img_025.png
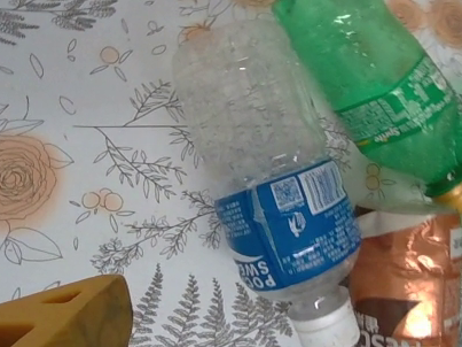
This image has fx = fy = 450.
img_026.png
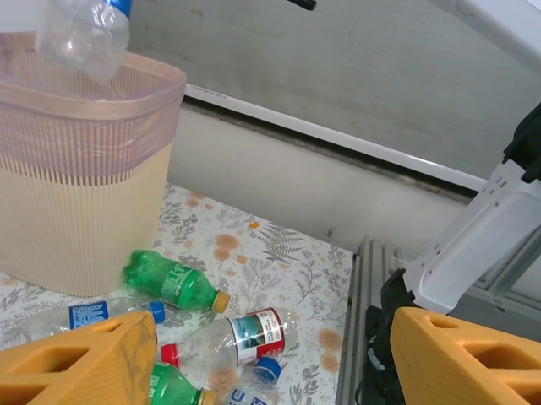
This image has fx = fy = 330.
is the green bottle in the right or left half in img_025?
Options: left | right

right

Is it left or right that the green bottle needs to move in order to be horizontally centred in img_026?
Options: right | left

right

